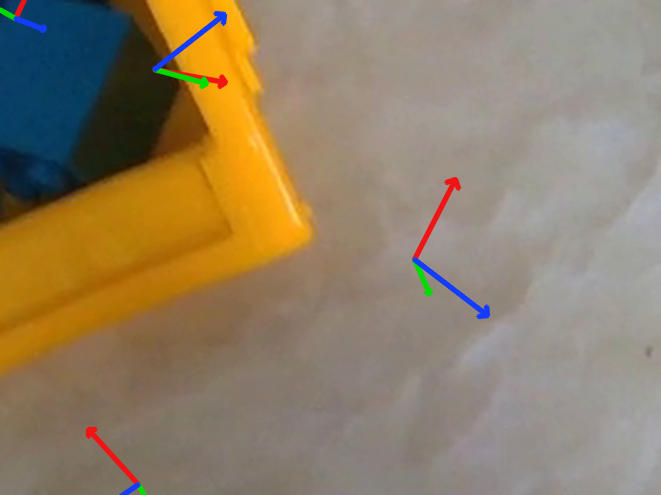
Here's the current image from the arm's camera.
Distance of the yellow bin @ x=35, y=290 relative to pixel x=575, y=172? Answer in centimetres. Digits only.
12.5

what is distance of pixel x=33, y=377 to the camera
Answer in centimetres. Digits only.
24.8

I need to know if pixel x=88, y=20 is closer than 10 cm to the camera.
no

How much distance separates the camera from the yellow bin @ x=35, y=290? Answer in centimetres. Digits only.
21.2

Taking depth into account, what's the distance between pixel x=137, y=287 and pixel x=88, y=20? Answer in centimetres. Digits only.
6.6

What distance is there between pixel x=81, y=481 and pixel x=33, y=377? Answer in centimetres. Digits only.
3.0

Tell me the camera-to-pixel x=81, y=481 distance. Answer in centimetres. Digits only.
23.6

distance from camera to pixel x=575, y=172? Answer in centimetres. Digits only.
23.3

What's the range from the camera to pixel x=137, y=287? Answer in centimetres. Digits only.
21.4

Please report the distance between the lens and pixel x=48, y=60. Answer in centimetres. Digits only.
23.6

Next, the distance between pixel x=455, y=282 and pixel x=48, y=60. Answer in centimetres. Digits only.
10.6

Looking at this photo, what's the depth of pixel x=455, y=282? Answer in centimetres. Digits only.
23.1

